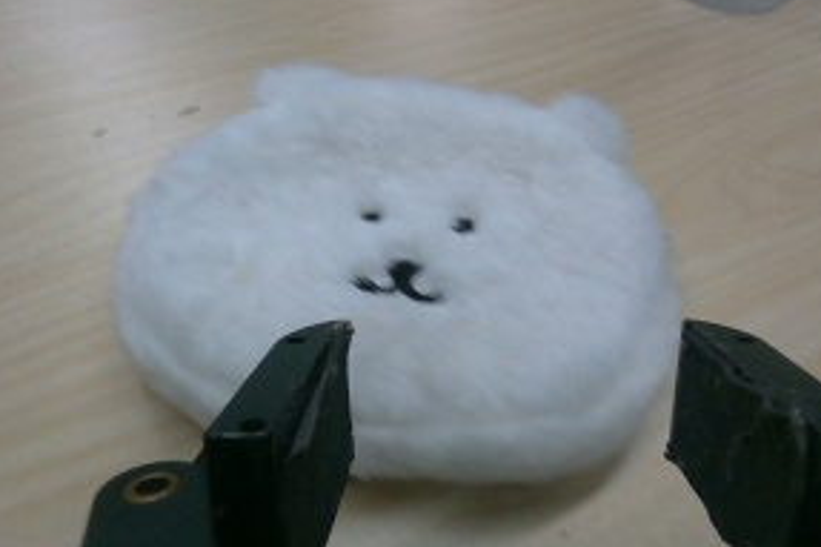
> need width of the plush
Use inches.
~5.6 inches
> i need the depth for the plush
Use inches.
~6.5 inches
